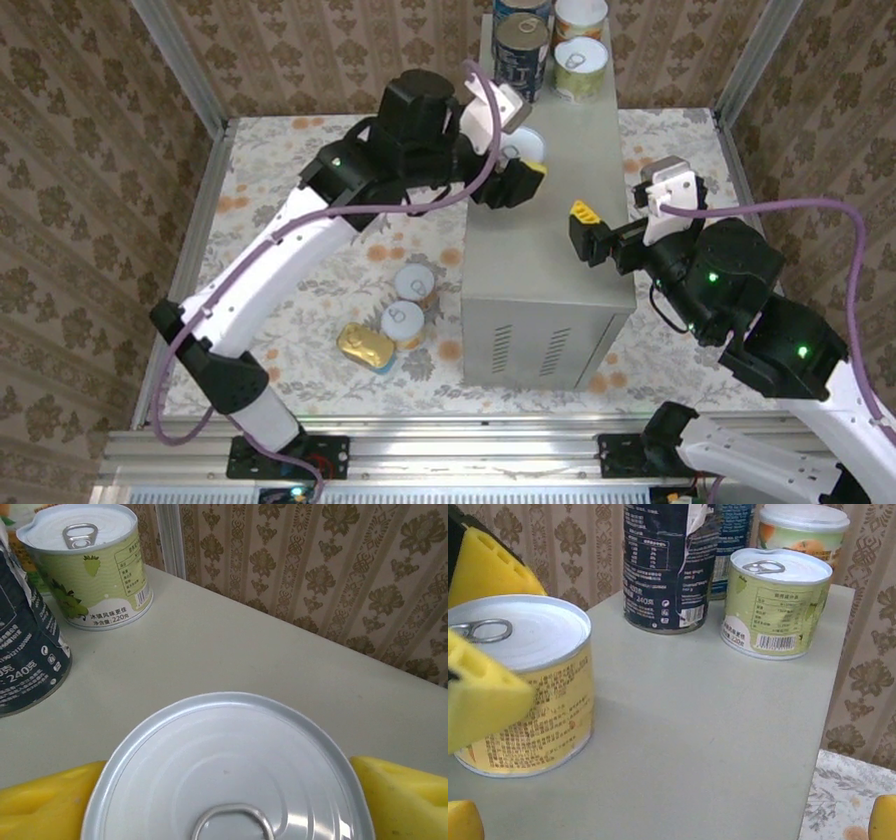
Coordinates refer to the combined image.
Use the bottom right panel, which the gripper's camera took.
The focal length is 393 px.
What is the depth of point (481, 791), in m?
0.18
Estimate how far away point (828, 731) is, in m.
0.72
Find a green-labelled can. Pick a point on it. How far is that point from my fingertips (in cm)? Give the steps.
Where the fingertips would meet: pixel (676, 817), depth ≈ 9.3 cm
Green-labelled can: pixel (777, 605), depth ≈ 27.0 cm
Forward = object depth - fingertip depth = 27.0 - 9.3 = 17.7 cm
Right of the fingertips ≈ 7.2 cm
Down from the fingertips ≈ -7.9 cm
Total distance = sqrt(forward^2 + right^2 + down^2) = sqrt(17.7^2 + 7.2^2 + (-7.9)^2) = 20.7 cm
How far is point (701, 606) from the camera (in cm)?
31.6
